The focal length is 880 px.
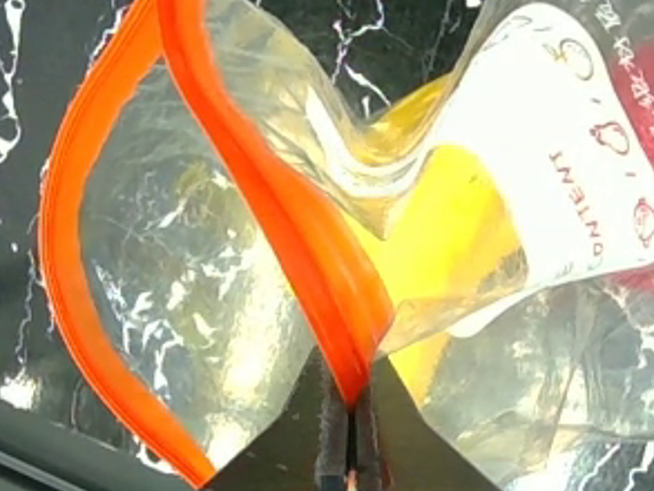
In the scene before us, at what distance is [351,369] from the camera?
129mm

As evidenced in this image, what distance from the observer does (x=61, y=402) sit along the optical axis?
1.484ft

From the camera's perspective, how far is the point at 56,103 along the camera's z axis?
437mm

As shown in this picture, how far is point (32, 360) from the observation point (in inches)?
17.92

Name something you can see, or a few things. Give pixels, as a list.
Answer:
- orange-red zipper strip (119, 68)

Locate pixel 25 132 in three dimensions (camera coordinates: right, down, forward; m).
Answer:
(-0.151, -0.056, 0.444)

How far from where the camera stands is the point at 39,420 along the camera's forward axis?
18.09 inches

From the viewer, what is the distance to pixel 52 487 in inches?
18.15

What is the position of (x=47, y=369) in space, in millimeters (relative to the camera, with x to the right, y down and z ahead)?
(-143, 64, 453)

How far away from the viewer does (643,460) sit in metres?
0.37

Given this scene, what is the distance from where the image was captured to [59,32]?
433 mm
